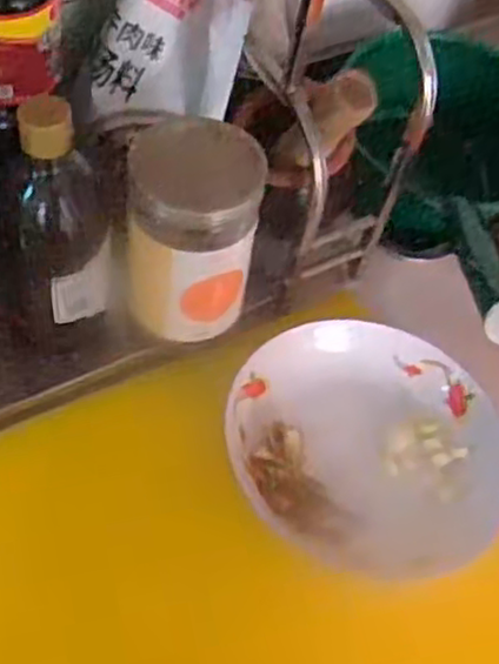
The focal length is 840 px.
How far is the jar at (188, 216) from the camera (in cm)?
55.0
